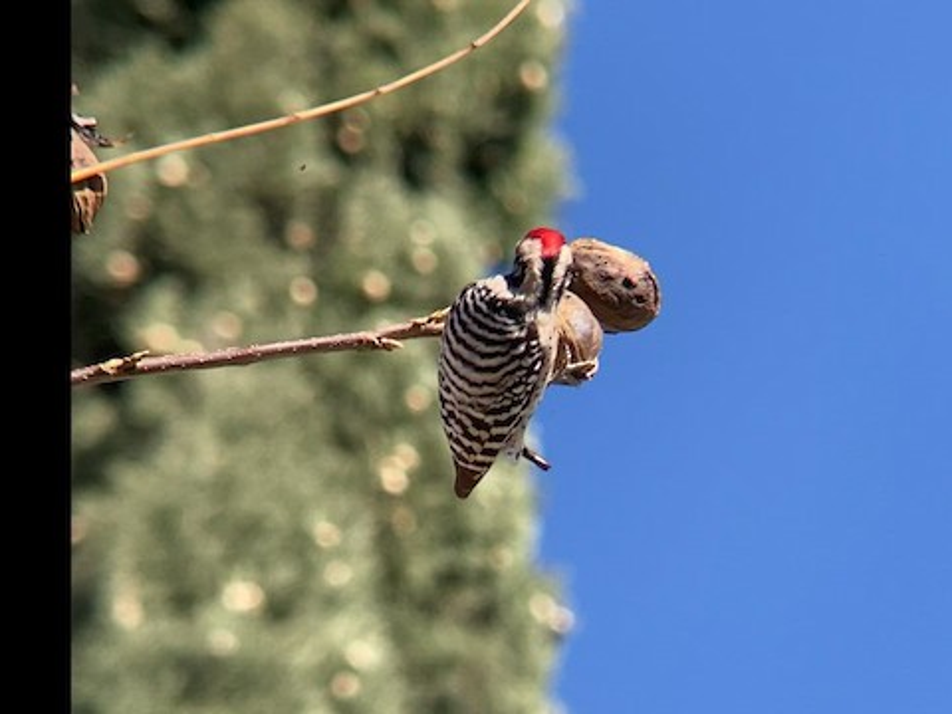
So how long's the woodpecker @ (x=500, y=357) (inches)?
It's about 6.5 inches long.
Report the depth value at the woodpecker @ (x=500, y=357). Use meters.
That's 1.281 meters.
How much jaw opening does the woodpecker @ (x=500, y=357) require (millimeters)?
I'd say 67 millimeters.
